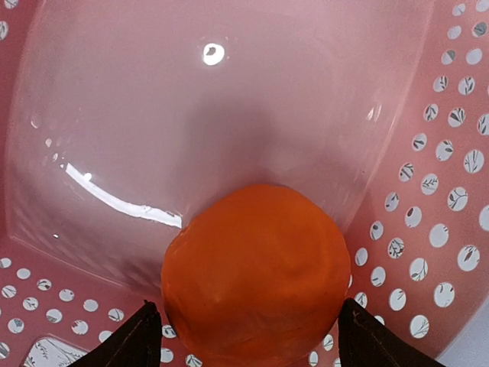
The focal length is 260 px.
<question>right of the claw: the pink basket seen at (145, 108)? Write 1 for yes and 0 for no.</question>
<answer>0</answer>
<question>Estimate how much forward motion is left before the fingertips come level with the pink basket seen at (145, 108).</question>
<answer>43 mm</answer>
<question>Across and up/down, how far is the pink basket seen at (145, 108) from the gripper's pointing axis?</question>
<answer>left by 44 mm, up by 72 mm</answer>
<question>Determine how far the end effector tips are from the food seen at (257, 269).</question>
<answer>27 mm</answer>
